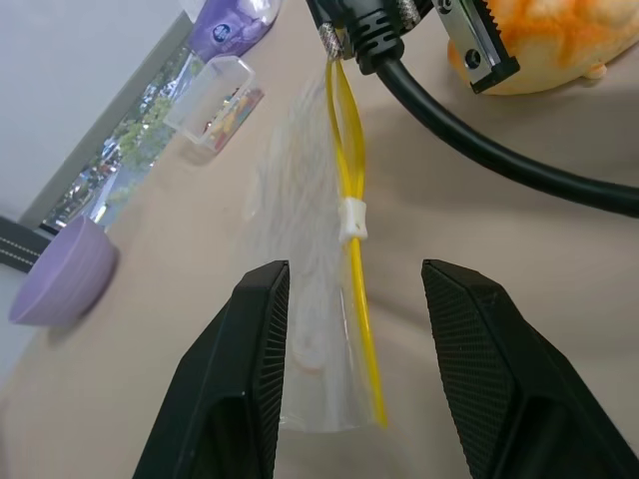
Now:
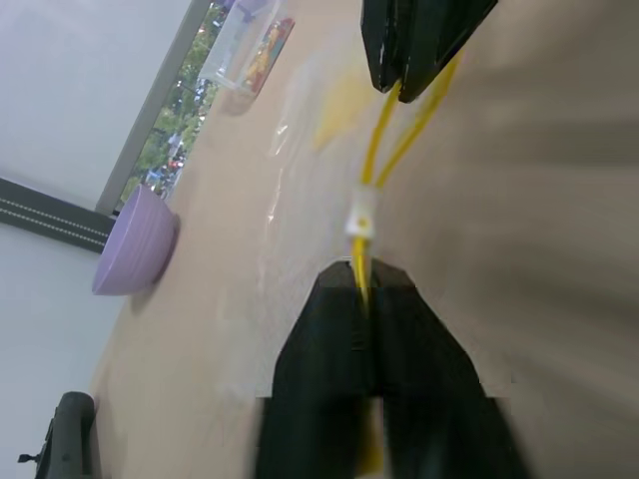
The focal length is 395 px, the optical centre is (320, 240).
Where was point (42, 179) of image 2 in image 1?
out of view
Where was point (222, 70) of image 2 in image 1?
[188, 122]
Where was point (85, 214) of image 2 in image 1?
[7, 225]
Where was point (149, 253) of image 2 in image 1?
[84, 287]
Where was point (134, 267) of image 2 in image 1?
[66, 300]
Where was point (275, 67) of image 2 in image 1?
[240, 132]
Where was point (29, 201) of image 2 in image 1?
out of view
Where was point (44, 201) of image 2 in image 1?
out of view
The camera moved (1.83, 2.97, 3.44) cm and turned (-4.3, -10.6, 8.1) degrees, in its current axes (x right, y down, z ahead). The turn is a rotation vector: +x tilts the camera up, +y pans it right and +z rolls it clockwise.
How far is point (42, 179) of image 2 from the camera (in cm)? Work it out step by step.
Same point in image 1: out of view, so can't triangulate
Estimated depth ≈ 61.3 cm
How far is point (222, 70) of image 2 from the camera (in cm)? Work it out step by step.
Same point in image 1: (188, 122)
Lens distortion: small
Corrected for the turn = (188, 122) rotated by (4.3, 10.6, -8.1) degrees = (246, 110)
Disparity in y = 110 - 70 = 40 px
Pixels from centre = 110 - 240 = -130 px
Depth = (focal length × move down - pixels from centre × move ahead) / disparity = (395 × 2.97 - (-130) × 3.44) / 40 = (1173.15 - (-447.2)) / 40 = 1620.35 / 40 = 40.5 cm
